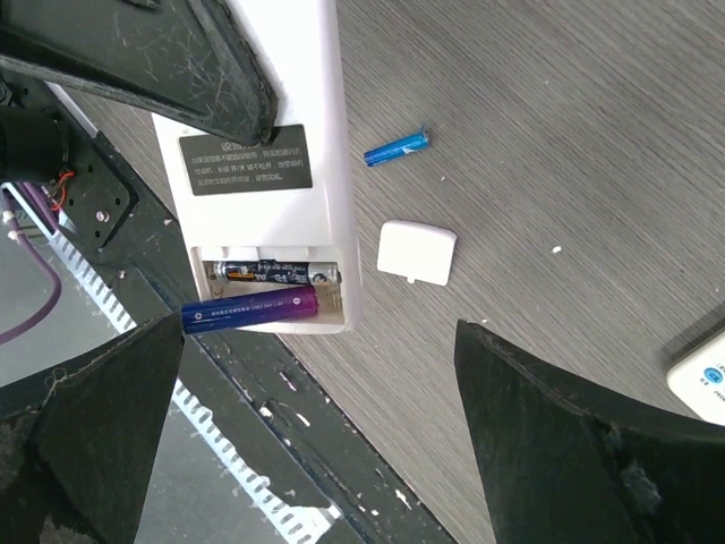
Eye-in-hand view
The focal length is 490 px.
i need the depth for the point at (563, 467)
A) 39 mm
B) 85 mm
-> B
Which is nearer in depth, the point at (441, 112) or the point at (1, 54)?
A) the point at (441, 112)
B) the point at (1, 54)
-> B
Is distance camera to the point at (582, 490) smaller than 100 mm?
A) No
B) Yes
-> B
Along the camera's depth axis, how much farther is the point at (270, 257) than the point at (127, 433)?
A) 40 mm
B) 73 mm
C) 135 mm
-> A
